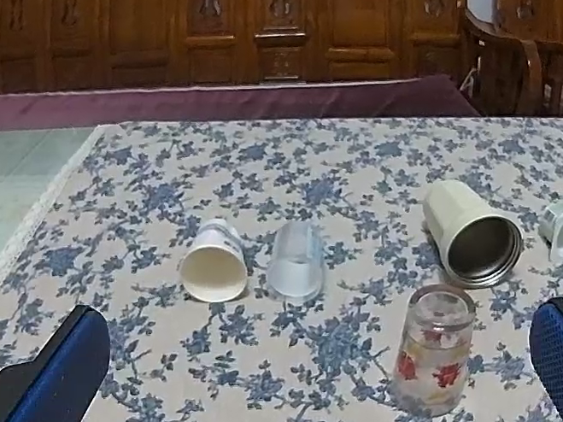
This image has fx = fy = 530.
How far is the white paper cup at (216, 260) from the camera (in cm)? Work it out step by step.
Physical size ≈ 6.5 cm
Endpoints: (183, 260), (244, 260)
Size in pixels = 244 − 183 = 61 px
Distance from the camera = focal length × physical size / size in pixels = 530 × 6.5 / 61 = 56.5 cm
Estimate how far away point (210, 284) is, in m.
0.54
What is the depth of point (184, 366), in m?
0.45
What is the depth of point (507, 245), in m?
0.57
